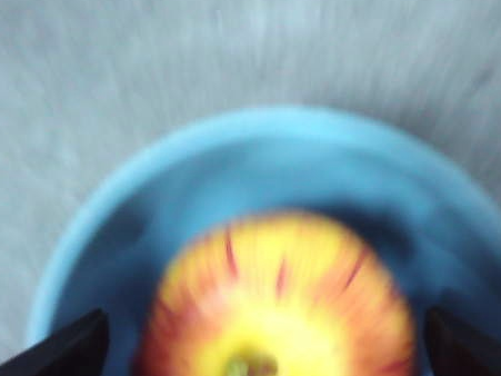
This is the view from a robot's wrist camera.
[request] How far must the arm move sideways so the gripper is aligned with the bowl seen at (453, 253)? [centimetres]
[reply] 4.7 cm to the right
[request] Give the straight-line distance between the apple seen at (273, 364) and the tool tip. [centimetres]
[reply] approximately 1.6 cm
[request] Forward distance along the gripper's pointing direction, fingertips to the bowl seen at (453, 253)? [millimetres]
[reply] approximately 12 mm
